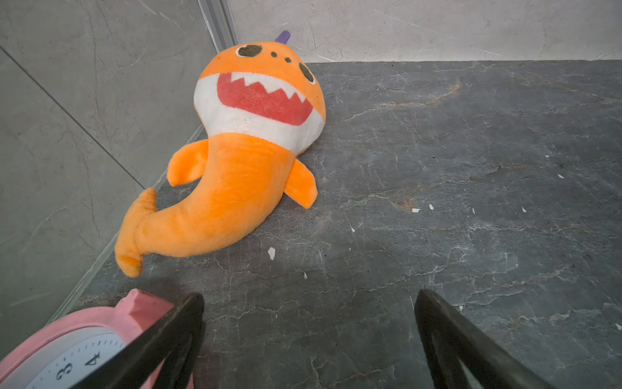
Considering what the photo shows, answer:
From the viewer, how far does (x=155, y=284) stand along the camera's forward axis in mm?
177

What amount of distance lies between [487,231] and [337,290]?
0.423ft

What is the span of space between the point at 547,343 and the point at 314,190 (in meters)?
0.18

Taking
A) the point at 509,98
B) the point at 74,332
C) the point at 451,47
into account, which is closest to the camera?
the point at 74,332

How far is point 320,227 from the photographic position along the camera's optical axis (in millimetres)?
192

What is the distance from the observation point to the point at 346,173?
0.743 feet

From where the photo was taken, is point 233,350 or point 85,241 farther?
point 85,241

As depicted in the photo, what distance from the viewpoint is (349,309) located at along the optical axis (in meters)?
0.15

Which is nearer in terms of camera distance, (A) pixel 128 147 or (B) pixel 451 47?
(A) pixel 128 147

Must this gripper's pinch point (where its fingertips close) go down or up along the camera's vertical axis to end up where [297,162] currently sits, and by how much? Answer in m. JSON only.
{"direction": "up", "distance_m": 0.071}

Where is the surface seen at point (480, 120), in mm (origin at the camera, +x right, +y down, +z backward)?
(199, -71, -254)

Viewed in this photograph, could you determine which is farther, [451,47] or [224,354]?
[451,47]

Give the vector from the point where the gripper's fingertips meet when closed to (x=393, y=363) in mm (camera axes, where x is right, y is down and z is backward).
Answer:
(50, 51, -37)

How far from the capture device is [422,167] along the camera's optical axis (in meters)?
0.22

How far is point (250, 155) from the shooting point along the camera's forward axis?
0.555ft

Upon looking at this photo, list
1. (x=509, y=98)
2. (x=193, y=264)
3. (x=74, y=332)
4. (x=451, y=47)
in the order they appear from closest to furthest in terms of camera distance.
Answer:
(x=74, y=332) < (x=193, y=264) < (x=509, y=98) < (x=451, y=47)

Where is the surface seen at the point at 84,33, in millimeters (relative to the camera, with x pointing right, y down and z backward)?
(-225, -141, -216)

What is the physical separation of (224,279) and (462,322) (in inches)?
6.26

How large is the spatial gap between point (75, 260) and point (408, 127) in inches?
15.28

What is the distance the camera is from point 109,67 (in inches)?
9.44

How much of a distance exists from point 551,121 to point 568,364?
233 millimetres

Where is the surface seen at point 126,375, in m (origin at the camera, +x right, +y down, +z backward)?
(-0.049, 0.047, -0.058)

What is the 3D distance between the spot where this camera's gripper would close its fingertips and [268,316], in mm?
76

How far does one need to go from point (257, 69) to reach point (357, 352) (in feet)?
0.68

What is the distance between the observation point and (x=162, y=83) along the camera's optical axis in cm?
30.4

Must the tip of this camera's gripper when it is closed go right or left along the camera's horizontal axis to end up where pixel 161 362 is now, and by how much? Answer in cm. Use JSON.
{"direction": "left", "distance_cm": 5.0}

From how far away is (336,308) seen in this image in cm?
15.4
